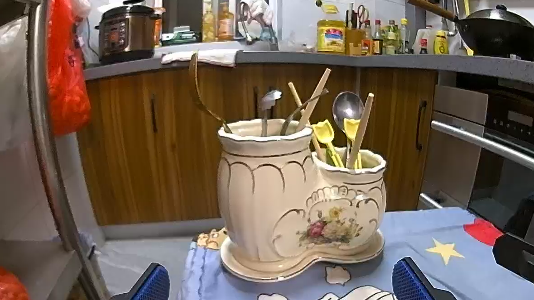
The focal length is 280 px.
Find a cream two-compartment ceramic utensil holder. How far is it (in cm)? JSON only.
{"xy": [293, 211], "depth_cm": 23.3}
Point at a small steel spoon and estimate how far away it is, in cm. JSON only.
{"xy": [348, 104], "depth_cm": 31.3}
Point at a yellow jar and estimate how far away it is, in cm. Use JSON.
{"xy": [330, 31], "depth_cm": 132.8}
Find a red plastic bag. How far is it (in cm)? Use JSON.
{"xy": [66, 80], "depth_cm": 63.3}
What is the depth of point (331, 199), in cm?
25.4
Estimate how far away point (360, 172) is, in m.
0.247
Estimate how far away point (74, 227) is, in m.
0.369
